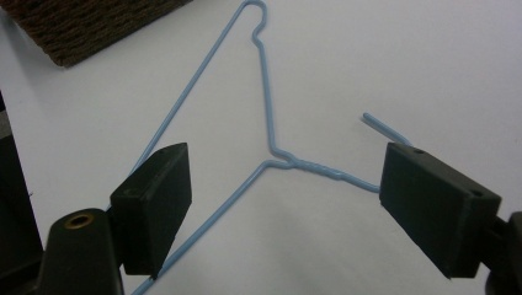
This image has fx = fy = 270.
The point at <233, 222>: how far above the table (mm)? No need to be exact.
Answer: 0mm
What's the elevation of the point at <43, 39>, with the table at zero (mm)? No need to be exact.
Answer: 36mm
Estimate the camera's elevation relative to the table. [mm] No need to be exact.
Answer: 174mm
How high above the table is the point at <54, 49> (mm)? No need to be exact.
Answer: 24mm
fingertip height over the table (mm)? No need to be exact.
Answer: 75mm
